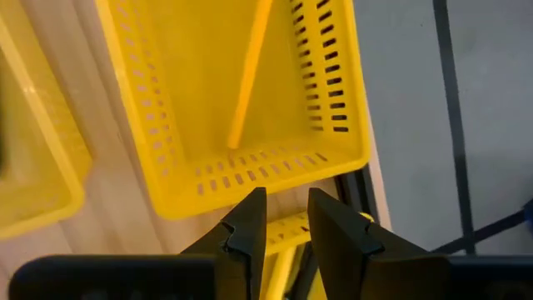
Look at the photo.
the orange pencil near x=248, y=75 L-R distance from jaws - 2 cm to the left
the orange pencil near x=248, y=75 along-axis offset from the fingertips - 9 cm
Up/down (gripper camera) from the gripper axis to the orange pencil near x=248, y=75 - Up
